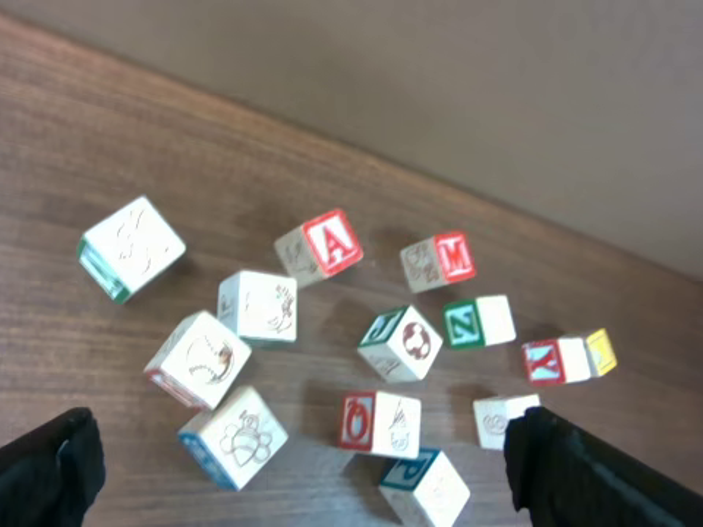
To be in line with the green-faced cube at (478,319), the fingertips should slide 0.104 m right.
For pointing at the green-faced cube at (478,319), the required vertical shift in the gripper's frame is down.
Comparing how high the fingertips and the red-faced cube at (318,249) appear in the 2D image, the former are lower.
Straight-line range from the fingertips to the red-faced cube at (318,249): 0.153 m.
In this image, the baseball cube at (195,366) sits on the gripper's left.
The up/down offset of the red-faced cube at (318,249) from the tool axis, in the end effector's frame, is 0.027 m down.
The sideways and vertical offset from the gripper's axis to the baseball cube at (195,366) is 0.047 m left and 0.052 m down.
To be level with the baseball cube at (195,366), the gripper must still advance 0.087 m.
